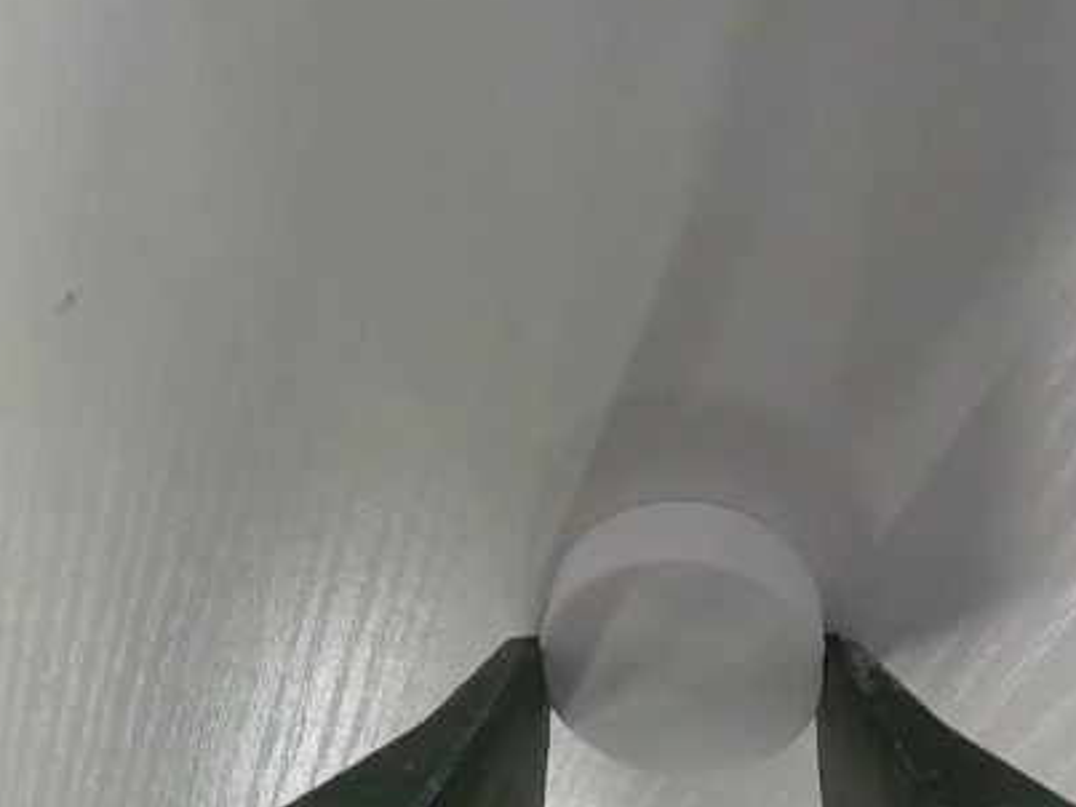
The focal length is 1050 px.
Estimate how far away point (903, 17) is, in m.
0.106
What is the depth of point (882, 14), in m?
0.106
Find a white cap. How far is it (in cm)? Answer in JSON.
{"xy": [684, 621], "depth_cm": 13.2}
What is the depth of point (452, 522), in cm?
14.4
